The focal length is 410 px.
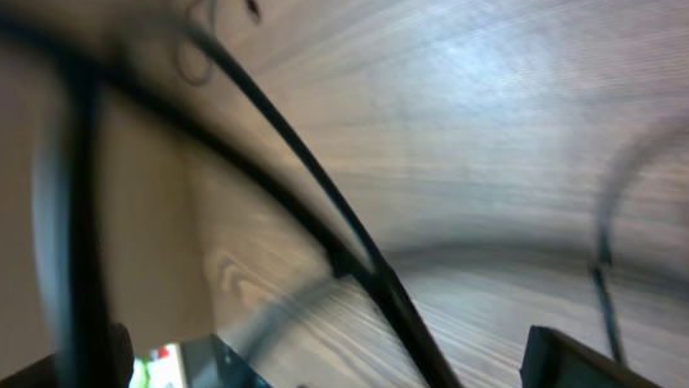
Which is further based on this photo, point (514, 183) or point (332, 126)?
point (332, 126)

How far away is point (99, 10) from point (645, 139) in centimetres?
90.1

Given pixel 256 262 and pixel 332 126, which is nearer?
pixel 332 126

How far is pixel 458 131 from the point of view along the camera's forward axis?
32.5cm

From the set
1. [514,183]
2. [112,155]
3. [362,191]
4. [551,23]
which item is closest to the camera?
[551,23]

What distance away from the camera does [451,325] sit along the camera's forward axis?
1.210 ft

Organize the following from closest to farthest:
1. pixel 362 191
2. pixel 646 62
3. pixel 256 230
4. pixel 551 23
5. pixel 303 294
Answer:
pixel 646 62 → pixel 551 23 → pixel 362 191 → pixel 303 294 → pixel 256 230

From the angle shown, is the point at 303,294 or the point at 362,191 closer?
the point at 362,191

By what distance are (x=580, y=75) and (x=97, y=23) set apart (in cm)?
85.5

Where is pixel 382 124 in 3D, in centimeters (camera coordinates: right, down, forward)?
(3.5, -6.6, 39.1)

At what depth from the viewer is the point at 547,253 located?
0.940ft

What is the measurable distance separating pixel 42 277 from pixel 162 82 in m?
0.445

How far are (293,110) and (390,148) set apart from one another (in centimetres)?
17.3

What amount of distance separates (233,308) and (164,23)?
1.970ft

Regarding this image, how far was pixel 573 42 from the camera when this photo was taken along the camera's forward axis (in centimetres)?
24.8

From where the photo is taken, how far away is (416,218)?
379mm

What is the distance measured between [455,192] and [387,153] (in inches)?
3.29

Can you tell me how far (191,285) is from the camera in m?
0.919

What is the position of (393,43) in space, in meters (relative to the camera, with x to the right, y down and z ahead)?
(0.043, -0.131, 0.360)

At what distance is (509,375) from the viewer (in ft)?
1.086

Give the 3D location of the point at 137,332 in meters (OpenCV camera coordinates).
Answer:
(-0.435, 0.292, 0.852)

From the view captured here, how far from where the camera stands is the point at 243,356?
844mm

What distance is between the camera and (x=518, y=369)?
0.323 meters
